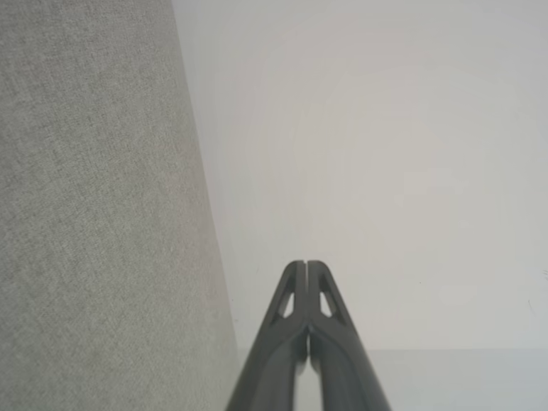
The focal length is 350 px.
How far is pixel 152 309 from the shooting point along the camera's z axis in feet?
0.899

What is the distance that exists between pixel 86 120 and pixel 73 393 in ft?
0.494

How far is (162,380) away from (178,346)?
0.119ft

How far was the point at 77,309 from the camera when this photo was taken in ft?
0.648

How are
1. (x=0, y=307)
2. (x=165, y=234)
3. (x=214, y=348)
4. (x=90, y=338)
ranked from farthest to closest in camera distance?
(x=214, y=348) → (x=165, y=234) → (x=90, y=338) → (x=0, y=307)

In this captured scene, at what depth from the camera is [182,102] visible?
0.362m

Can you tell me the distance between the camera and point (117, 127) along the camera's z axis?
236 millimetres

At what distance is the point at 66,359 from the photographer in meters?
0.188

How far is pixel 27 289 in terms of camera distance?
167 millimetres

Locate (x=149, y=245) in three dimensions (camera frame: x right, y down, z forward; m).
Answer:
(-0.093, 0.030, 0.271)

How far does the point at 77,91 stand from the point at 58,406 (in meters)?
0.166

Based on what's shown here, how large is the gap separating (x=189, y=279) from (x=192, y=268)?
12mm

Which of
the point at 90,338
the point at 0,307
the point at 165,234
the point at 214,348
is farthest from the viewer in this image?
the point at 214,348

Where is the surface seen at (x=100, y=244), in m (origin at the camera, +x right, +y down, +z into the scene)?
(-0.103, 0.023, 0.216)

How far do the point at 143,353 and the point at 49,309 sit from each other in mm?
99

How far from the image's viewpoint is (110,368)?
0.222 m

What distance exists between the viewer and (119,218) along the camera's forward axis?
0.235m

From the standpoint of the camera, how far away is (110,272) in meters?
0.224

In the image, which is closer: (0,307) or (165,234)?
(0,307)

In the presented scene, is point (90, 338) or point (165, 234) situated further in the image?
point (165, 234)

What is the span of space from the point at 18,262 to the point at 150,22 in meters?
0.220

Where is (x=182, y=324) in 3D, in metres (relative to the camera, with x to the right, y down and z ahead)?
(-0.083, 0.108, 0.324)

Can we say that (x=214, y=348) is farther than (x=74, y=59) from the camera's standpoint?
Yes
